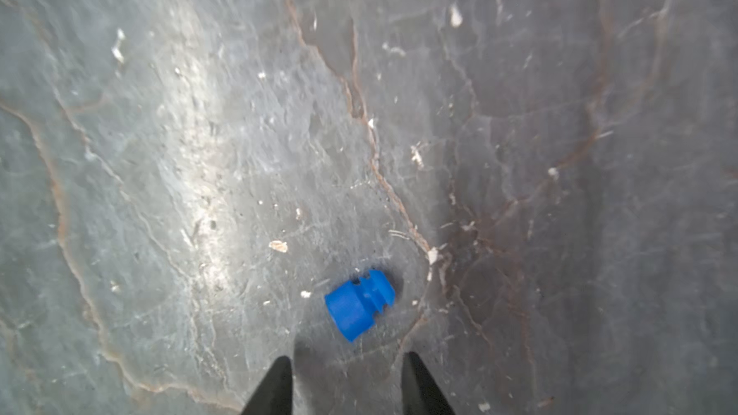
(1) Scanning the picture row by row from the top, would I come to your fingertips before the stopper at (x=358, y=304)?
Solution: No.
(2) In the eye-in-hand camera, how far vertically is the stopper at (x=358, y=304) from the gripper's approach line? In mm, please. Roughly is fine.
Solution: I'd say 21 millimeters up.
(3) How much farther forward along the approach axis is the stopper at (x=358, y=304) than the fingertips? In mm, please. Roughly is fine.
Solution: Looks like 11 millimeters.
